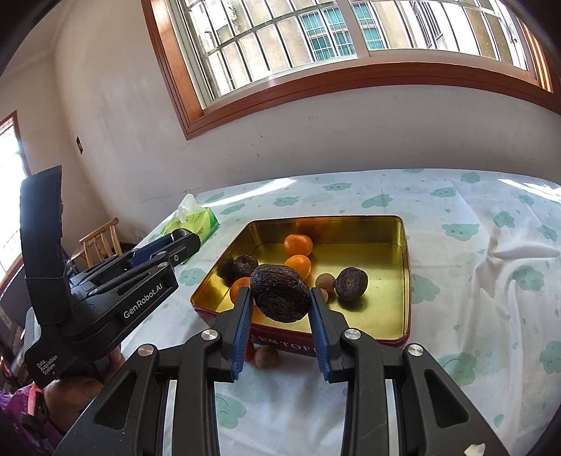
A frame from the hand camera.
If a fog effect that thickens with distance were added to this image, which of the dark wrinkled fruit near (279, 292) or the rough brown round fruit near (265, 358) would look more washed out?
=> The rough brown round fruit
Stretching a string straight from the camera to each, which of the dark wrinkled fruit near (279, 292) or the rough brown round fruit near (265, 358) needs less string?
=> The dark wrinkled fruit
